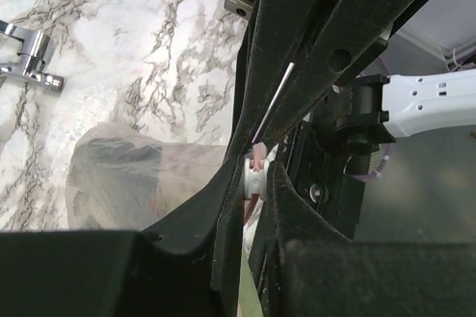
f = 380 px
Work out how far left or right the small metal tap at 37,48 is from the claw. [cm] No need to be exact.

Left: 25 cm.

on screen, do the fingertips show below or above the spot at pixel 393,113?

Below.

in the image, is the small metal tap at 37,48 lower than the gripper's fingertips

No.

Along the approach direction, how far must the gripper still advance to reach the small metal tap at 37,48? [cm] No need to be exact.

25 cm.

